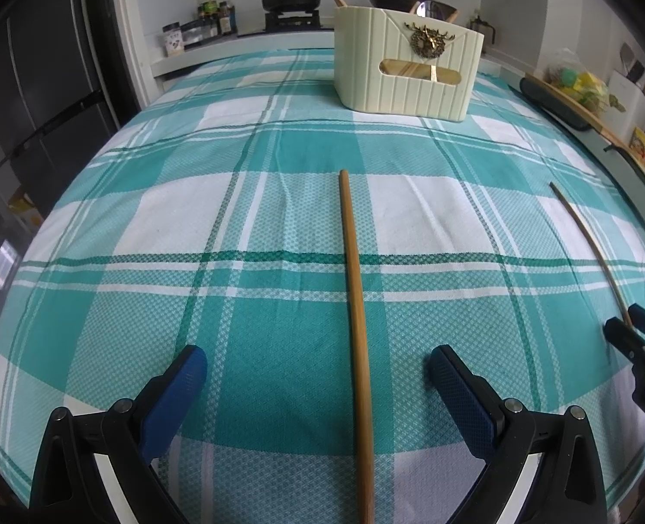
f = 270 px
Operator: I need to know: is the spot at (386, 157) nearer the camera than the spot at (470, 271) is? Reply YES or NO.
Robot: NO.
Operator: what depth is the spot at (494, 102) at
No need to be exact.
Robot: Its depth is about 35 cm.
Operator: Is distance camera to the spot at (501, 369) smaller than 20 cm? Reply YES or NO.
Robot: YES.
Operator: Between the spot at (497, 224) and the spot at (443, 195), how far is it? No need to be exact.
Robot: About 4 cm.
